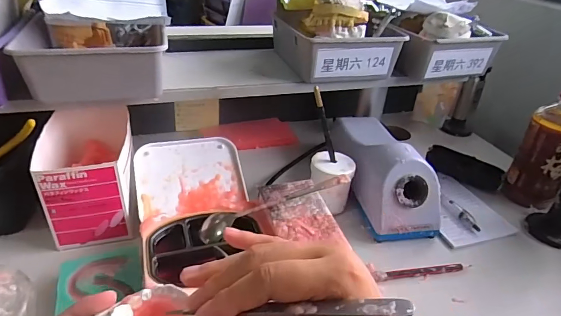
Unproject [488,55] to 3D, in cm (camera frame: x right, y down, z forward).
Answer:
(31.8, -15.7, 57.3)

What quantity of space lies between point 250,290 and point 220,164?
302 mm

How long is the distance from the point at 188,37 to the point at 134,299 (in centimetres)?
48.6

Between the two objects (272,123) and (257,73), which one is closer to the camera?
(257,73)

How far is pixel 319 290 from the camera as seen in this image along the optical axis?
0.610 feet

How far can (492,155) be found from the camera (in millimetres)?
678

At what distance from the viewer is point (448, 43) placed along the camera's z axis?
1.763 feet

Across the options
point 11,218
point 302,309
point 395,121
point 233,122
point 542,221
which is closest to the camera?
point 302,309

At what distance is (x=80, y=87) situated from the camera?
420mm

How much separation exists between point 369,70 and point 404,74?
0.073 metres

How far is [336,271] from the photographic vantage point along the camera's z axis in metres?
0.187

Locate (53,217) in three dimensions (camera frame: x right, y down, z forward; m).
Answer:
(-0.240, 0.063, 0.396)

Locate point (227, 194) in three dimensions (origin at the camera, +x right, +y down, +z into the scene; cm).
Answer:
(-6.4, 4.5, 45.8)

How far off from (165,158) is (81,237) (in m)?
0.126

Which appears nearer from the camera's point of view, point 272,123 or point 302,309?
point 302,309

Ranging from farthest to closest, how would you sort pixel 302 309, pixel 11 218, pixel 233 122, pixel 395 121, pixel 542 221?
pixel 395 121 > pixel 233 122 > pixel 542 221 > pixel 11 218 > pixel 302 309

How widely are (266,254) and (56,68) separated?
1.095ft

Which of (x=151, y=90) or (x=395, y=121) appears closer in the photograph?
(x=151, y=90)

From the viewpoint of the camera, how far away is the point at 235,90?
50.0 centimetres

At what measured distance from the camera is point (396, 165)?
44.9 centimetres

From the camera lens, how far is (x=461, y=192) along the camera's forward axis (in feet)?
1.842

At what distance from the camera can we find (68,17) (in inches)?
16.40

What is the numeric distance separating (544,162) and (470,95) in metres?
0.241
